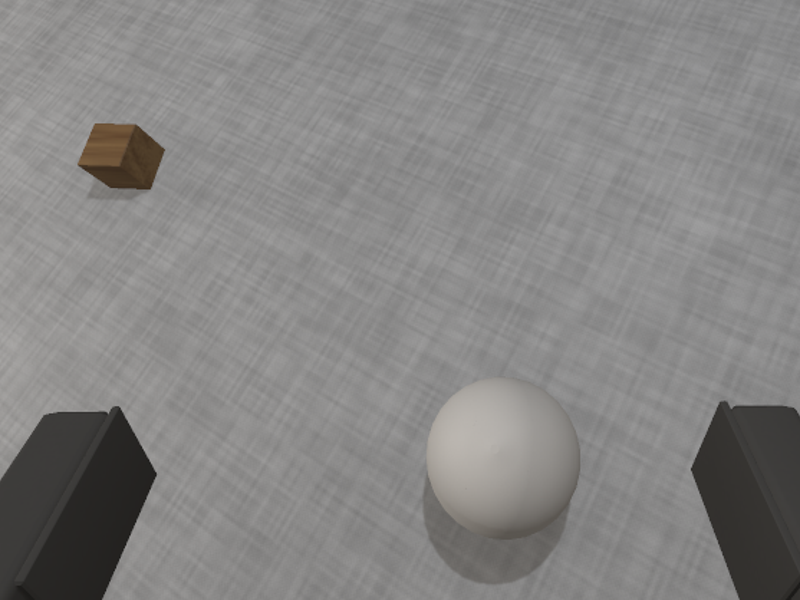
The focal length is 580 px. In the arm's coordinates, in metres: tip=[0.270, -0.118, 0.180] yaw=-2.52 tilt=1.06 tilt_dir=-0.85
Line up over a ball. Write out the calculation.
Ball: at (503, 458)
Going straight down, the gripper lands at: (488, 466)
Error right in the image ≈ 0.006 m
Error up in the image ≈ 0.002 m
Image right, in the arm's axes = (cos(yaw), sin(yaw)) = (cos(-2.52), sin(-2.52)) = (-0.813, -0.582)
Image up, in the arm's axes = (-sin(yaw), cos(yaw)) = (0.582, -0.813)
Move = error right × image right + error up × image up = 0.006 × (-0.813, -0.582) + 0.002 × (0.582, -0.813) = (-0.004, -0.005) m
New position = tip + move = (0.270, -0.118) + (-0.004, -0.005) = (0.266, -0.123) m
Distance to move = √((-0.004)² + (-0.005)²) = 0.006 m
Lined up before the move (within 0.02 m)? 0.006 < 0.02, so yes
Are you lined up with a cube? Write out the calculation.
Cube: at (121, 155)
Going straight down, the gripper lands at: (488, 466)
Error right in the image ≈ -0.225 m
Error up in the image ≈ 0.184 m
Image right, in the arm's axes = (cos(yaw), sin(yaw)) = (cos(-2.52), sin(-2.52)) = (-0.813, -0.582)
Image up, in the arm's axes = (-sin(yaw), cos(yaw)) = (0.582, -0.813)
Move = error right × image right + error up × image up = -0.225 × (-0.813, -0.582) + 0.184 × (0.582, -0.813) = (0.290, -0.019) m
New position = tip + move = (0.270, -0.118) + (0.290, -0.019) = (0.560, -0.137) m
Distance to move = √(0.290² + (-0.019)²) = 0.291 m
Lined up (within 0.02 m)? 0.291 ≥ 0.02, so no
